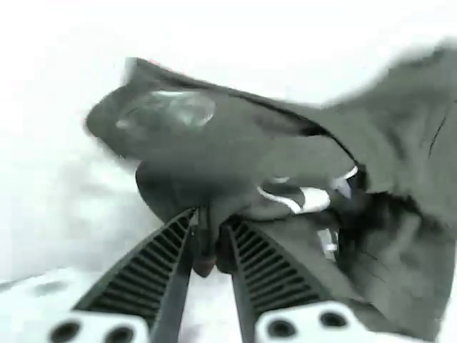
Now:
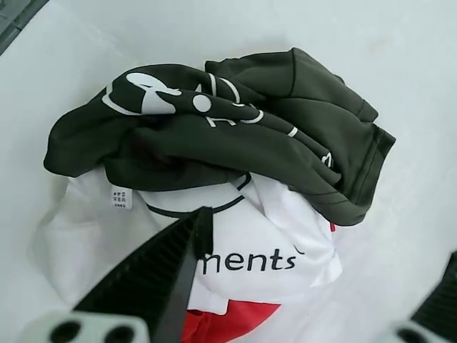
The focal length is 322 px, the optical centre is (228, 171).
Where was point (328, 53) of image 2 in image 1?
[222, 71]
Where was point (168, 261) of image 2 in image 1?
on the gripper
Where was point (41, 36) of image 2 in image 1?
out of view
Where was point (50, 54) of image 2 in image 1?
out of view
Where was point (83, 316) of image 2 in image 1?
on the gripper
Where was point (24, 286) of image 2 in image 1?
out of view
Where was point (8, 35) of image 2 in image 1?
out of view
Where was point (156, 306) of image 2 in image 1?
on the gripper
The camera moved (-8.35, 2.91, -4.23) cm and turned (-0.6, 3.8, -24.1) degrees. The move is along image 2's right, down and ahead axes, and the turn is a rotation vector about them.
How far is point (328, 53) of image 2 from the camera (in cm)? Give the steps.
Same point in image 1: (222, 71)
Lens distortion: small
Without the rotation = (222, 71) rotated by (0.6, -3.8, 24.1) degrees = (243, 69)
Parallax in x = 243 - 328 = -85 px
Pixels from centre = 243 - 228 = 15 px
Depth = (focal length * move right - pixels from centre * move ahead) / parallax = (322 * (-8.35) - 15 * (-4.23)) / (-85) = (-2688.7 - (-63.45)) / (-85) = -2625.25 / (-85) = 30.9 cm
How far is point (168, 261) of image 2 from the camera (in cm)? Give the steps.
Same point in image 1: it moves with the camera, so can't triangulate
Depth ~ 10.1 cm
